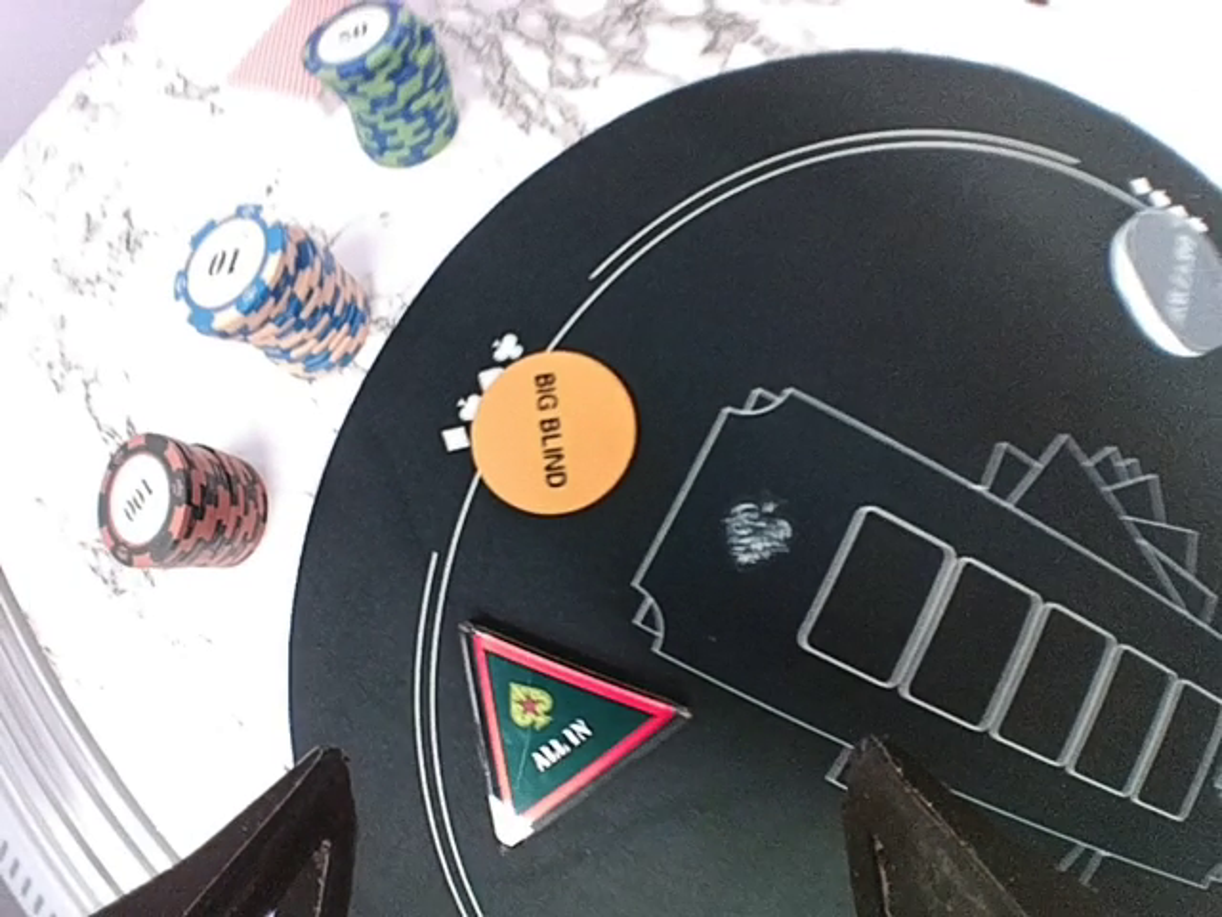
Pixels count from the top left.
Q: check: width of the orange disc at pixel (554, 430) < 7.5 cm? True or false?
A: true
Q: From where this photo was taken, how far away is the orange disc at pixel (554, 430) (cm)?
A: 19.5
